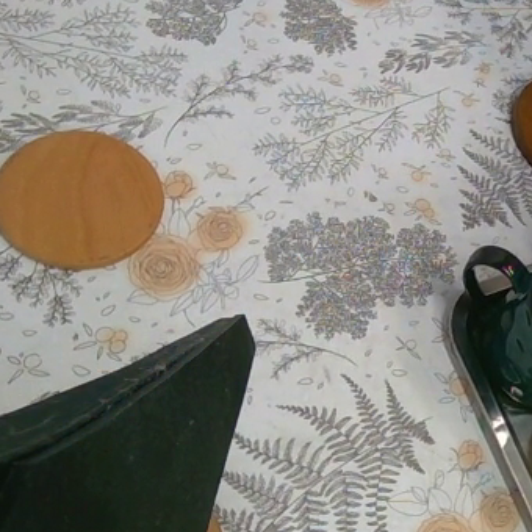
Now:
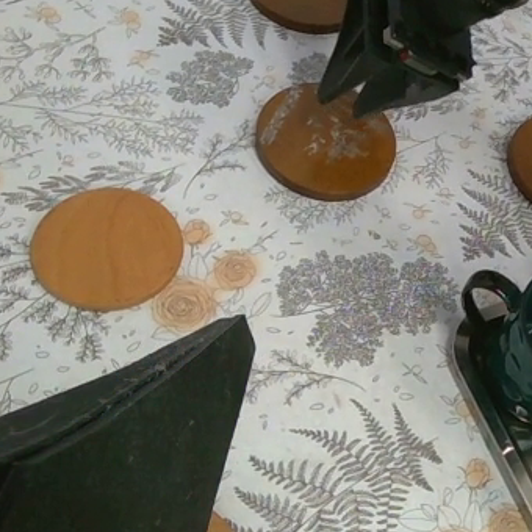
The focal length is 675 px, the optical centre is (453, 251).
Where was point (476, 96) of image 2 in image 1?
[481, 49]
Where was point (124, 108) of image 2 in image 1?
[97, 40]
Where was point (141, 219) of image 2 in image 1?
[117, 168]
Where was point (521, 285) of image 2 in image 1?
[529, 264]
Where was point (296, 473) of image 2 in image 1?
[283, 452]
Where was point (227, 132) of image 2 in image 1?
[213, 73]
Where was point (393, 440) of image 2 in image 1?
[384, 419]
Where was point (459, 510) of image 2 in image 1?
[450, 493]
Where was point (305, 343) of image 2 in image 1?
[295, 312]
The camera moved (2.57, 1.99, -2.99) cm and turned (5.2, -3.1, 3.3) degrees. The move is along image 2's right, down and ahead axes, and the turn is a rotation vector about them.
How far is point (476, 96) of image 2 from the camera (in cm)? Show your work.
Match in image 1: (481, 49)
Lens distortion: small
Without the rotation = (481, 49) rotated by (-5.2, 3.1, -3.3) degrees = (507, 111)
Shift in x = 507 − 476 = 31 px
Pixels from centre = 507 − 453 = 54 px
Depth = (focal length × move right − pixels from centre × move ahead) / shift = (675 × 2.57 − 54 × (-2.99)) / 31 = (1734.75 − (-161.46)) / 31 = 1896.21 / 31 = 61.2 cm
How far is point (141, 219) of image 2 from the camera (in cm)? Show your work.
Match in image 1: (117, 168)
Lens distortion: small
Without the rotation = (117, 168) rotated by (-5.2, 3.1, -3.3) degrees = (161, 249)
Shift in y = 249 − 219 = 30 px
Pixels from centre = 249 − 251 = -2 px
Depth = (focal length × move down − pixels from centre × move ahead) / shift = (675 × 1.99 − (-2) × (-2.99)) / 30 = (1343.25 − 5.98) / 30 = 1337.27 / 30 = 44.6 cm
